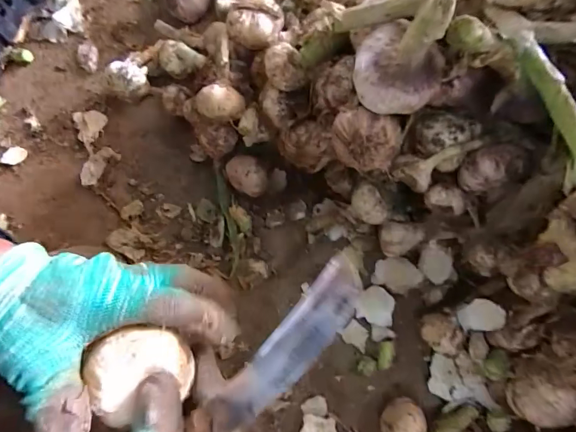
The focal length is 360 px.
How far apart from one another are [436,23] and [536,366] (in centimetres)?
29.7

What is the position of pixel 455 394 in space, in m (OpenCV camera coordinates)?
(0.166, 0.176, 0.356)

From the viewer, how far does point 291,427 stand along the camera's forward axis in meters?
0.362

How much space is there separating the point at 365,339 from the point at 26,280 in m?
0.309

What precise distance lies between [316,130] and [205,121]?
0.137 metres

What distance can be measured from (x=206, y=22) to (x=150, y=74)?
0.117m

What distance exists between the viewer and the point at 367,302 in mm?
391

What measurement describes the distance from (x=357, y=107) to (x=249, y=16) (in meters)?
0.172

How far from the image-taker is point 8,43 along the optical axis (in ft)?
1.656

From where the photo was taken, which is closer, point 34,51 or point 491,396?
point 491,396

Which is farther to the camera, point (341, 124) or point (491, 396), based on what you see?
point (491, 396)

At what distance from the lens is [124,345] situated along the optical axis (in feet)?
0.652

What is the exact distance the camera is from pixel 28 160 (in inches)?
18.58

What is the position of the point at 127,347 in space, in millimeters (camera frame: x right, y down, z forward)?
(-88, 72, 198)

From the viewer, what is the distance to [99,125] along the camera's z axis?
1.587ft

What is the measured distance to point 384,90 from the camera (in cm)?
26.0

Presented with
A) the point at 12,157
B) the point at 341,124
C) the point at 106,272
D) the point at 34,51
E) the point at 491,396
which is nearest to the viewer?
the point at 106,272

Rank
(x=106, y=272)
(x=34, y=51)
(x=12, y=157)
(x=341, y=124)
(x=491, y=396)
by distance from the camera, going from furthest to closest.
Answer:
(x=34, y=51) → (x=12, y=157) → (x=491, y=396) → (x=341, y=124) → (x=106, y=272)

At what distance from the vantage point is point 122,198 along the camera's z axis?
455mm

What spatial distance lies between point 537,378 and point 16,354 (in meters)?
0.376

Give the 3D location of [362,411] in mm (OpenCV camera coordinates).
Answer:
(75, 197, 363)

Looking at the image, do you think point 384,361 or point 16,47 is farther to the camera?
point 16,47

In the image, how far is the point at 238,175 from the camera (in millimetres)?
411
